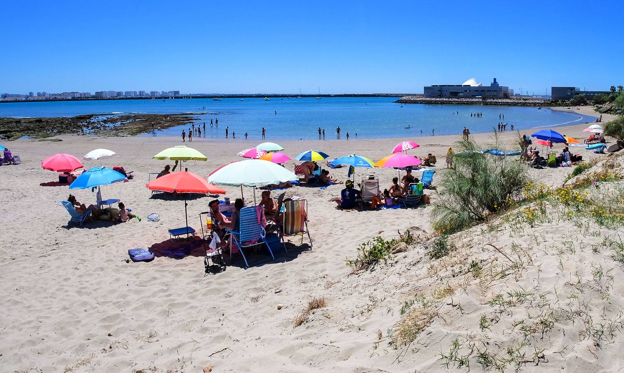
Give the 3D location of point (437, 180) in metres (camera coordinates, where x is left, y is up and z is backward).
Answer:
(-4.18, 0.20, -13.98)

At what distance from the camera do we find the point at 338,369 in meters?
3.38

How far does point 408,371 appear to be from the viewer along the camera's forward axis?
315 centimetres

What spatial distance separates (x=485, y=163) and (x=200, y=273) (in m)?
5.26

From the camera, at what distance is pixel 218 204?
26.2 ft

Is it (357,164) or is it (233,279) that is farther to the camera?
(357,164)

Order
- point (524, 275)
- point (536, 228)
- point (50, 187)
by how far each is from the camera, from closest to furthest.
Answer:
point (524, 275) → point (536, 228) → point (50, 187)

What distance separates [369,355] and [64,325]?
3911 millimetres

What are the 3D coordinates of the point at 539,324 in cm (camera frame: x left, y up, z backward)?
(-178, -108, -328)

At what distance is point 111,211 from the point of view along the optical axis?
9.66 meters

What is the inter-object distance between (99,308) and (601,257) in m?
5.91

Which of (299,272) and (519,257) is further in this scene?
(299,272)

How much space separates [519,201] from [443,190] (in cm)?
124

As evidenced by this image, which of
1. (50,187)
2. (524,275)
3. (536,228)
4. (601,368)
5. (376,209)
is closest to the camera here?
(601,368)

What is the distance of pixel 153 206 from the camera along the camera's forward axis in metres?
11.2

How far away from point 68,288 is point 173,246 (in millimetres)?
2089

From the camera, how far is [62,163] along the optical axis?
12.9m

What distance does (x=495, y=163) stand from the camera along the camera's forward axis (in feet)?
25.1

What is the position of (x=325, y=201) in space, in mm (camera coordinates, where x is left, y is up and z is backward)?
(-373, -414, -11789)

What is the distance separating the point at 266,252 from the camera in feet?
25.0

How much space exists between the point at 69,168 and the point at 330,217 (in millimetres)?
8529

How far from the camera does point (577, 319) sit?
3.27 metres
